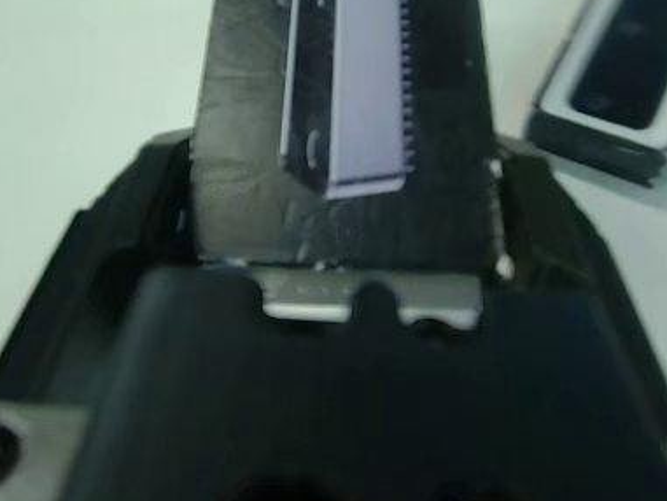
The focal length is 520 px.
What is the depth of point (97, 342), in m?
0.067
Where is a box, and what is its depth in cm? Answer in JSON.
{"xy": [347, 144], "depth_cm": 9.4}
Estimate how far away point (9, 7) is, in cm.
31.5
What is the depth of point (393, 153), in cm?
9.3
